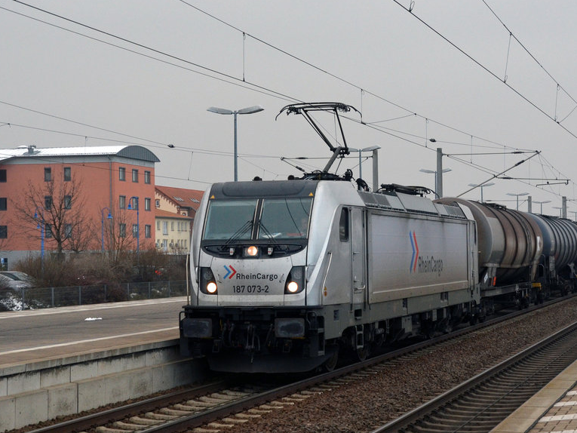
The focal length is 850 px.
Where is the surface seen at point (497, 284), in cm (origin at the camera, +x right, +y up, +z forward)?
(661, -216, 2654)

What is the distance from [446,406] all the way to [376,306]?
3875 millimetres

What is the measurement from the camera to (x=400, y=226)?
16.9m

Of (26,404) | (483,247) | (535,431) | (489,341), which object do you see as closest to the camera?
(535,431)

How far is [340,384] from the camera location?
13.8 meters

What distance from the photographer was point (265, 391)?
13.6 meters

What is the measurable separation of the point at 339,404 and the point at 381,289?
415 cm

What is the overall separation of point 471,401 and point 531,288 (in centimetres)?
2001

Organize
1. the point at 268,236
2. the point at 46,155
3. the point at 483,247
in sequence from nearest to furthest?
the point at 268,236 → the point at 483,247 → the point at 46,155

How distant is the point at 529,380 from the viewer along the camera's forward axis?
1429 cm

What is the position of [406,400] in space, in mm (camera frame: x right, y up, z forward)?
(1739, -2718, 12436)

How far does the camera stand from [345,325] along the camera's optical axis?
1403cm

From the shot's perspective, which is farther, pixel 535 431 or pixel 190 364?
pixel 190 364

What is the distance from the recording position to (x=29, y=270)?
34370 mm

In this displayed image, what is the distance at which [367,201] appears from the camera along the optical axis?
15.3 metres

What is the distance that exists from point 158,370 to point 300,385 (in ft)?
8.15

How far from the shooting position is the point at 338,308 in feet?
45.1

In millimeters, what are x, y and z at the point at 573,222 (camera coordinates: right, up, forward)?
(14341, -277, 42047)

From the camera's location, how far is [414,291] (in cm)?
1771

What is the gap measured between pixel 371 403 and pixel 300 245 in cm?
273

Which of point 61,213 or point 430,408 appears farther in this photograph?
point 61,213

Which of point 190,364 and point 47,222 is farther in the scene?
point 47,222

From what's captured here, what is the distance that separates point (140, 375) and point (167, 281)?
76.7ft
